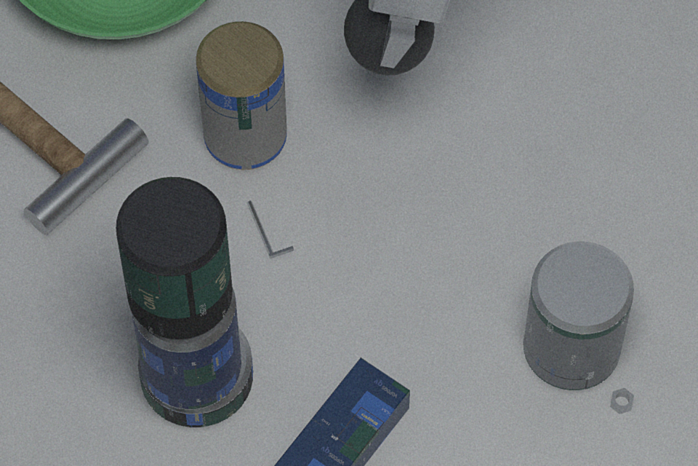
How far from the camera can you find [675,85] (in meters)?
2.08

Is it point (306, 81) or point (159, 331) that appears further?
point (306, 81)

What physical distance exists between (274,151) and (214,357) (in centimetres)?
24.7

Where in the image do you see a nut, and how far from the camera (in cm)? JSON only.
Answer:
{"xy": [624, 395], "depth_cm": 194.7}

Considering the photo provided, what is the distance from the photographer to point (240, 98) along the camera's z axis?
1.94 metres

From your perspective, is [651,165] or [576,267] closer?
[576,267]

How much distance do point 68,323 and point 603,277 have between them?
413 mm

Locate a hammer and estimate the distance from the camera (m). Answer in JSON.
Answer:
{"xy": [67, 159], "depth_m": 2.016}

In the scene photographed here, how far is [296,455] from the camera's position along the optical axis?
1891mm

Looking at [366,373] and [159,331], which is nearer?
[159,331]

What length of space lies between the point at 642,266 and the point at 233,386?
1.104 feet

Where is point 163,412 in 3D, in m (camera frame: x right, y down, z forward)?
(-0.137, 0.133, 1.926)

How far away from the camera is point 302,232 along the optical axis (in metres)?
2.02

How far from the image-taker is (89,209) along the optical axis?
202.4 centimetres

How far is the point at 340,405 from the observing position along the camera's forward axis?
75.17 inches

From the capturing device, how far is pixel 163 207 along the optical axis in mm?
1736

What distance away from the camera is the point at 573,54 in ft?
6.85

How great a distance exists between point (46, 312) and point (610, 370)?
0.43 metres

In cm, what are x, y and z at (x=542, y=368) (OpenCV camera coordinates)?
(14.5, 10.1, 193.6)
